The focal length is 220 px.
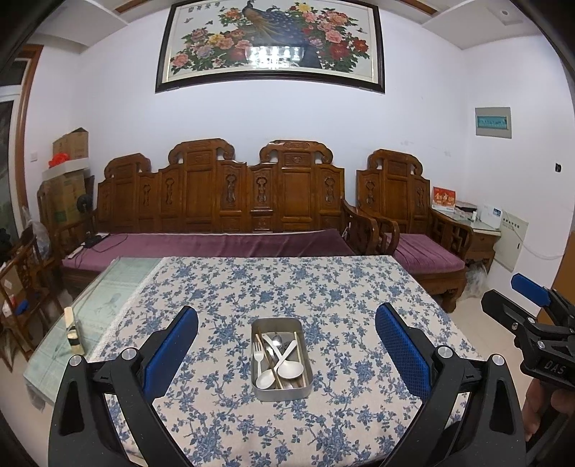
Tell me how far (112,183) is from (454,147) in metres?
3.098

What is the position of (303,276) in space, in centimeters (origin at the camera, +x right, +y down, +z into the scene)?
(6.1, 11.9, 82.9)

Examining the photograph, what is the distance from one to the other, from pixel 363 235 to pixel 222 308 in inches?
33.67

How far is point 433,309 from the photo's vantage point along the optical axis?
61.8cm

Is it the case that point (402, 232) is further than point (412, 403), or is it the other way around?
point (402, 232)

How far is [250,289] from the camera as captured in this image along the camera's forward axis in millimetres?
739

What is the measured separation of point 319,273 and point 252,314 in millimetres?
336

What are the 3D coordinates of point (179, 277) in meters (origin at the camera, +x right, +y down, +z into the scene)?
(-0.415, 0.129, 0.775)

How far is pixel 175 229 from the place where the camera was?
1519 millimetres

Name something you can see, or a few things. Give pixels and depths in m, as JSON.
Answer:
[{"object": "worktop", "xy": [359, 295], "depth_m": 0.719}, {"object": "metal spoon", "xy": [276, 340], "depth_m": 0.517}, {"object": "metal tray", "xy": [280, 392], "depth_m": 0.351}, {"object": "fork", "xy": [258, 354], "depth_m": 0.478}]

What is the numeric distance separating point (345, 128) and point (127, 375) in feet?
5.721

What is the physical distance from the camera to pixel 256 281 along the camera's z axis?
78.6cm

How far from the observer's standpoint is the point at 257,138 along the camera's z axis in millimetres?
1457

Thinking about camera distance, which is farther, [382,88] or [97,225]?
[97,225]

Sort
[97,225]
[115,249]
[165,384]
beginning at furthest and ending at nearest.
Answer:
1. [97,225]
2. [115,249]
3. [165,384]

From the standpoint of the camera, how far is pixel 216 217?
60.18 inches

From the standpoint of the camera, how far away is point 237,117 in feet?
4.555

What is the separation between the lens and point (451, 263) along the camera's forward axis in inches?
43.66
